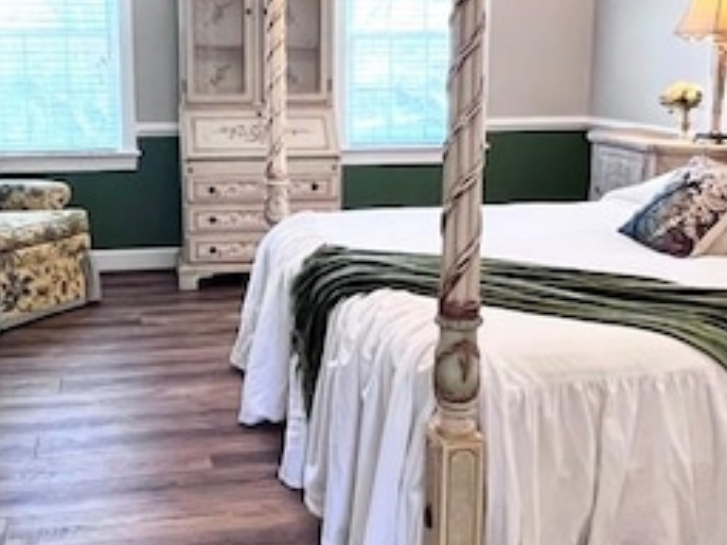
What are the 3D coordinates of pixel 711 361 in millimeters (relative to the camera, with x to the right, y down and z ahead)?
(796, 203, 2289)

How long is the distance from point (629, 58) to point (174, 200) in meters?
2.84

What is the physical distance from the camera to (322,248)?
318 cm

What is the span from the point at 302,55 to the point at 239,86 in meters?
0.42

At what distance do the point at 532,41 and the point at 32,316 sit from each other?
346cm

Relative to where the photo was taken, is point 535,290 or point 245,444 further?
point 245,444

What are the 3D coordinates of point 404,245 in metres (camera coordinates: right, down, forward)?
(0.13, -0.09, 3.24)

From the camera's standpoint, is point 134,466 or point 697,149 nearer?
point 134,466

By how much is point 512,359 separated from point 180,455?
148 cm

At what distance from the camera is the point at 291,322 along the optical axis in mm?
3199

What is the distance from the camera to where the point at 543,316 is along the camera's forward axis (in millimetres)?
2459

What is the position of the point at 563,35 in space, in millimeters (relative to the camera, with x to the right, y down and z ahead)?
(1252, -1502, 6127)

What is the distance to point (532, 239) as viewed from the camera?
3.41 m

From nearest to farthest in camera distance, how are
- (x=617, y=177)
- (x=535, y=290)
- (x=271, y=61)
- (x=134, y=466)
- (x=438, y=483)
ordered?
(x=438, y=483), (x=535, y=290), (x=134, y=466), (x=271, y=61), (x=617, y=177)

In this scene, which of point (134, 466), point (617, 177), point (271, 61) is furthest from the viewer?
point (617, 177)

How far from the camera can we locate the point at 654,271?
118 inches

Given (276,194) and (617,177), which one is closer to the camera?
(276,194)

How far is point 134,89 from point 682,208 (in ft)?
11.3

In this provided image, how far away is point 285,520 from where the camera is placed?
2.84 meters

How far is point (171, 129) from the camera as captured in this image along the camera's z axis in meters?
5.71

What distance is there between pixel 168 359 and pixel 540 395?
7.98 ft

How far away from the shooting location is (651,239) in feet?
10.9

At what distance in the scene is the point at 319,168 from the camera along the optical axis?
219 inches
